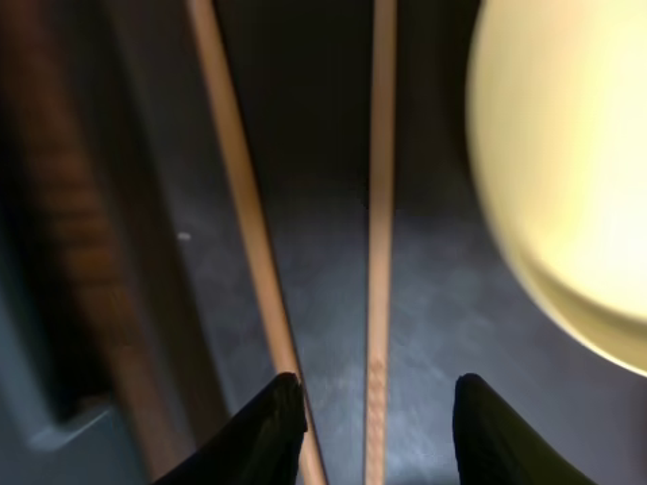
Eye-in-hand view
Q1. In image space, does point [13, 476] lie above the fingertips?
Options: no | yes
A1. no

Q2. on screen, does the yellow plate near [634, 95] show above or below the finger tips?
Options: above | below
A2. above

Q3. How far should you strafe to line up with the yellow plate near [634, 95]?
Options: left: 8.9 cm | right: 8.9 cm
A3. right: 8.9 cm

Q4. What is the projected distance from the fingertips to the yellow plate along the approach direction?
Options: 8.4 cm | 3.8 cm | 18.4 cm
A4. 8.4 cm

